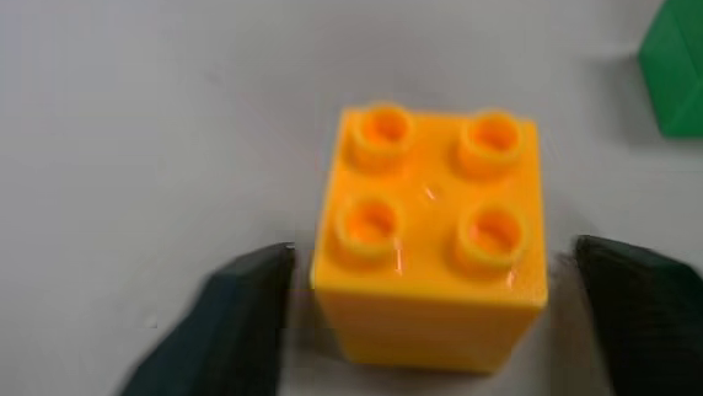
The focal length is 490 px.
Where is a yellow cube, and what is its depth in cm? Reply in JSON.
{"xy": [429, 257], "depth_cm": 7.0}
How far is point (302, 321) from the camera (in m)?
0.094
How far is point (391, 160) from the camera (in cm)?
7.6
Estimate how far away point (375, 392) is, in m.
0.088
